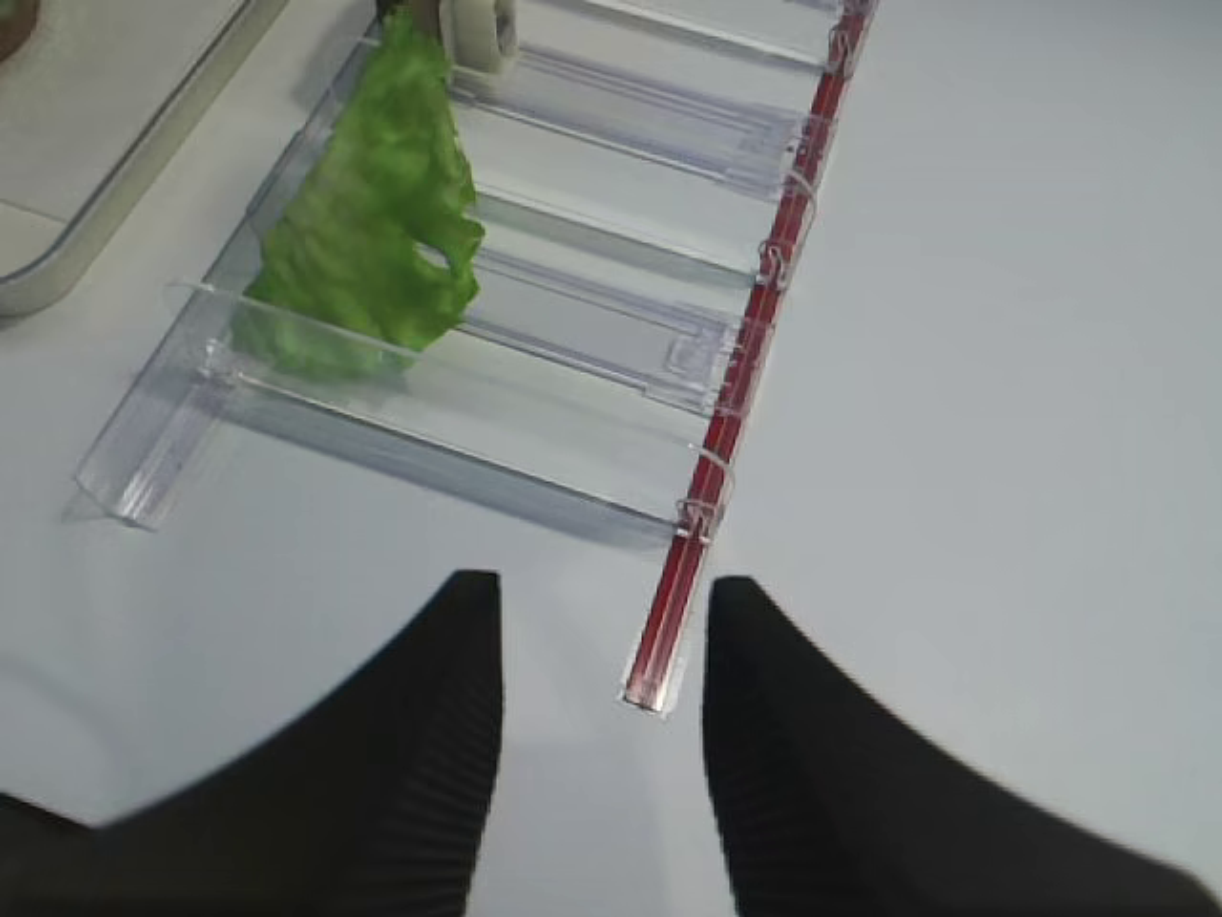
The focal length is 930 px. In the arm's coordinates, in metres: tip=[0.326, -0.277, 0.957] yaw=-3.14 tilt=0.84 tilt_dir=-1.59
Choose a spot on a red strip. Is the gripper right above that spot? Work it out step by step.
Red strip: at (655, 658)
Spot straight below the gripper: (597, 767)
Error right in the image: about 0.017 m
Error up in the image: about 0.031 m
Image right, in the arm's axes = (cos(yaw), sin(yaw)) = (cos(-3.14), sin(-3.14)) = (-1.000, -0.002)
Image up, in the arm's axes = (-sin(yaw), cos(yaw)) = (0.002, -1.000)
Move = error right * image right + error up * image up = 0.017 * (-1.000, -0.002) + 0.031 * (0.002, -1.000) = (-0.017, -0.031) m
New position = tip + move = (0.326, -0.277) + (-0.017, -0.031) = (0.309, -0.308) m
Distance to move = sqrt((-0.017)^2 + (-0.031)^2) = 0.035 m
Lined up (within 0.02 m)? 0.035 >= 0.02, so no
